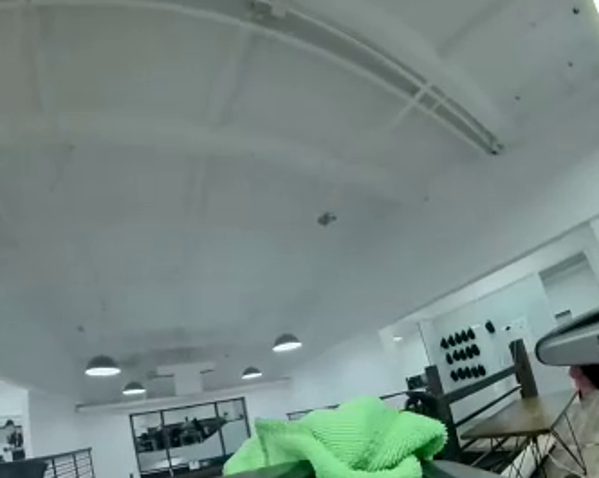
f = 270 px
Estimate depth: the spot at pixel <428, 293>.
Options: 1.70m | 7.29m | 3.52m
3.52m

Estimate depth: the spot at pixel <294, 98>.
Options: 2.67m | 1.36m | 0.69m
2.67m

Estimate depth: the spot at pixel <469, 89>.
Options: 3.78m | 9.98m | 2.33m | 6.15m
2.33m

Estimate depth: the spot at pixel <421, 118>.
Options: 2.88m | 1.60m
2.88m

